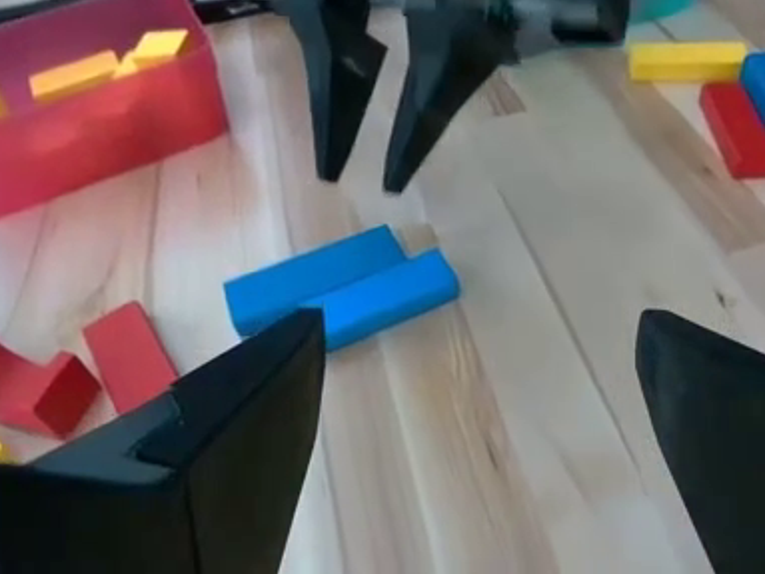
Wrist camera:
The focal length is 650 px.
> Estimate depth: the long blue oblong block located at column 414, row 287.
12.4in
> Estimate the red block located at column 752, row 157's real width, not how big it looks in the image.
1.1in
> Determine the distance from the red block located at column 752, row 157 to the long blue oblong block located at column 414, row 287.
8.0in
